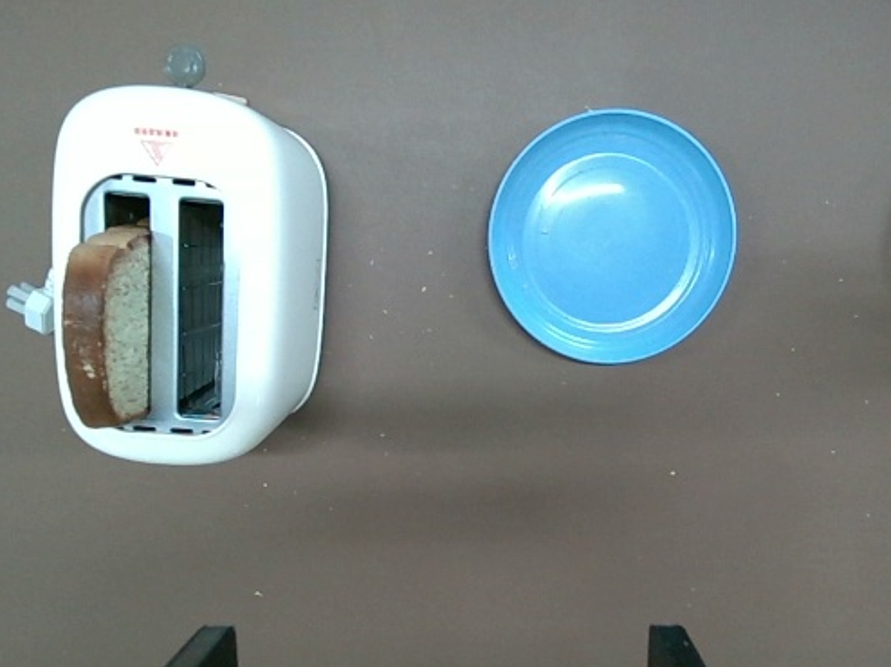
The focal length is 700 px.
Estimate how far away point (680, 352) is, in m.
0.601
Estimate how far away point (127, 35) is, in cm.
52.3
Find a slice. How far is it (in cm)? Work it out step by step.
Pixel: (109, 269)
Opposite edges: (104, 426), (107, 230)
Apparent size = sqrt((107 - 104)**2 + (426 - 230)**2) = 196 px
Real size ~ 10.4 cm
Depth = focal length * real size / apparent size = 700 * 10.4 / 196 = 37.1 cm
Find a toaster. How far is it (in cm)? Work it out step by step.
Pixel: (224, 184)
Opposite edges: (154, 462), (183, 88)
Apparent size = sqrt((183 - 154)**2 + (462 - 88)**2) = 375 px
Real size ~ 21.8 cm
Depth = focal length * real size / apparent size = 700 * 21.8 / 375 = 40.7 cm
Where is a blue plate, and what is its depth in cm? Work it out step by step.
Pixel: (614, 211)
Opposite edges: (612, 110), (612, 363)
Apparent size = 363 - 110 = 253 px
Real size ~ 19.8 cm
Depth = focal length * real size / apparent size = 700 * 19.8 / 253 = 54.8 cm
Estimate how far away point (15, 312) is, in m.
0.555
